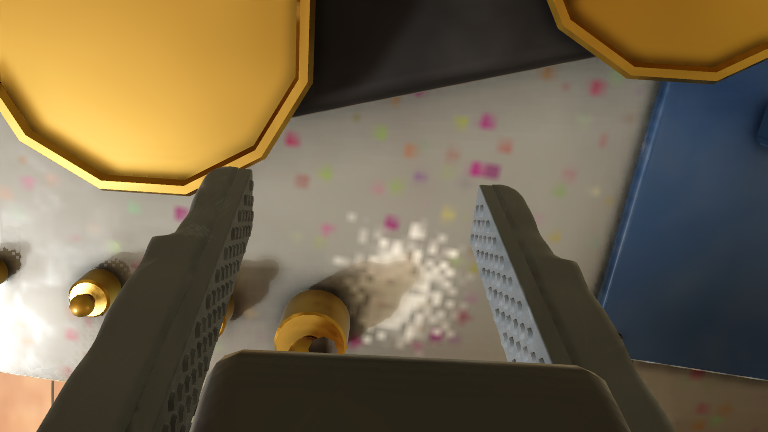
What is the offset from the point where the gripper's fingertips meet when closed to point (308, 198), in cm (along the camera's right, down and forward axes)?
(-4.1, -0.8, 23.1)

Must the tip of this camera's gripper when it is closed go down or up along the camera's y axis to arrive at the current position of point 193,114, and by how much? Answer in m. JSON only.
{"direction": "up", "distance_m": 0.043}

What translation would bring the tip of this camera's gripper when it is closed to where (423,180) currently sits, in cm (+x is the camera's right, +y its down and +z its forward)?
(2.9, -1.9, 22.6)

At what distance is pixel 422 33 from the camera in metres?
0.32

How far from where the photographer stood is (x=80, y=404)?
0.281 feet

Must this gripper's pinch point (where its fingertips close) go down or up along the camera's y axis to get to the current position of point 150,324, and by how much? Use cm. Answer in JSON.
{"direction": "down", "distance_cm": 2.0}

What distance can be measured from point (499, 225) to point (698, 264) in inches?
11.82

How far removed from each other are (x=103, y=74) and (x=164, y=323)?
0.728ft

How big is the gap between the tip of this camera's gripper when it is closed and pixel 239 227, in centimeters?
3.6

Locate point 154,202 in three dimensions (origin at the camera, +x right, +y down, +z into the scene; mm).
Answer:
(-142, -8, 402)

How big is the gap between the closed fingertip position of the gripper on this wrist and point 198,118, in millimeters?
154

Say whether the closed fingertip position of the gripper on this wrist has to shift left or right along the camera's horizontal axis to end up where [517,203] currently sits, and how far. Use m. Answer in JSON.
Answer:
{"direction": "right", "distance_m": 0.037}

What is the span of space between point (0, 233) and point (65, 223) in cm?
4.3

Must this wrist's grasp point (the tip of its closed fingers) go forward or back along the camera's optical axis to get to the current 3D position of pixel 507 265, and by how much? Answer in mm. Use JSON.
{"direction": "back", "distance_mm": 35}

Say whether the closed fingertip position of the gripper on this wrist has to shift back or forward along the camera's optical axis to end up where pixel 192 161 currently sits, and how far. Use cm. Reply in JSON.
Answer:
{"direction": "forward", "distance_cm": 13.2}

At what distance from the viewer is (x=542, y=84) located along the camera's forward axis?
376 millimetres

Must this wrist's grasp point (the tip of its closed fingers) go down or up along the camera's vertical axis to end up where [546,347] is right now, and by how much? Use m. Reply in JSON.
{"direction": "down", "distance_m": 0.024}

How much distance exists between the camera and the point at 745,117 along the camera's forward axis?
0.37m

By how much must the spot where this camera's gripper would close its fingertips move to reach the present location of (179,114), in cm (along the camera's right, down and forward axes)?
(-8.7, -4.3, 12.5)

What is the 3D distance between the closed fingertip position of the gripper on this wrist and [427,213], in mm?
234
